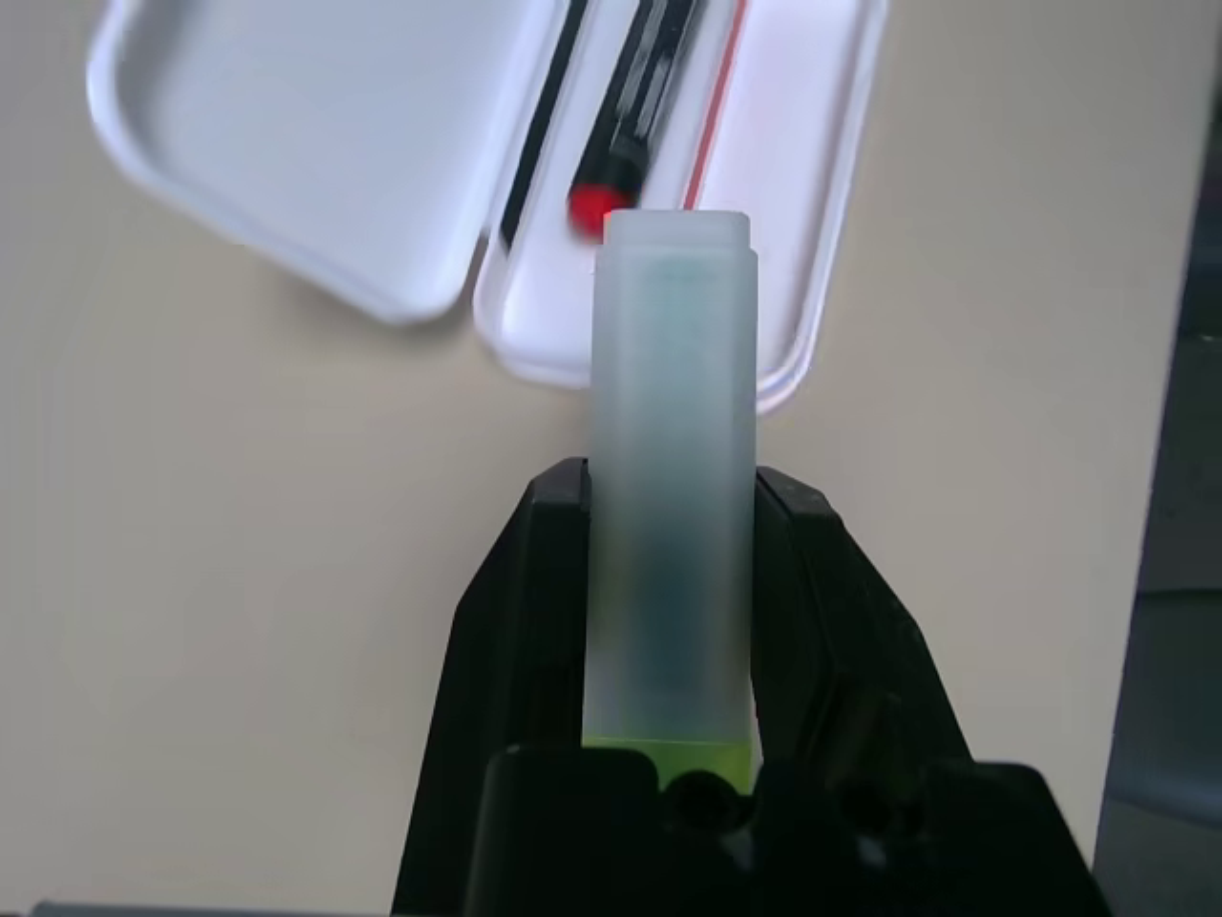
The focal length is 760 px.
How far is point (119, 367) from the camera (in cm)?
22.8
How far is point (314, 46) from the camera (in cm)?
16.8
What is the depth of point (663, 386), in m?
0.110
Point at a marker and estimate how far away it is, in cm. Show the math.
Location: (638, 100)
Opposite edges: (601, 104), (663, 125)
Apparent size = √((663 - 601)² + (125 - 104)²) = 65 px
Real size ≈ 1.8 cm
Distance from the camera = focal length · real size / apparent size = 760 · 1.8 / 65 = 21.0 cm
